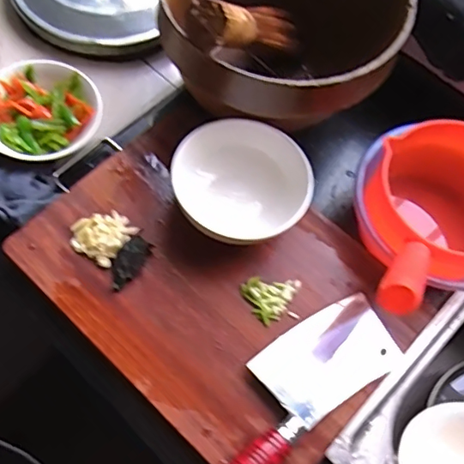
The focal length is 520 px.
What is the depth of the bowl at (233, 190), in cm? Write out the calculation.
Edge pixels: (170, 182), (314, 182)
Real span ≈ 16.3 cm
Apparent span = 314 - 170 = 144 px
Depth = focal length · real span / apparent span = 520 · 16.3 / 144 = 58.9 cm
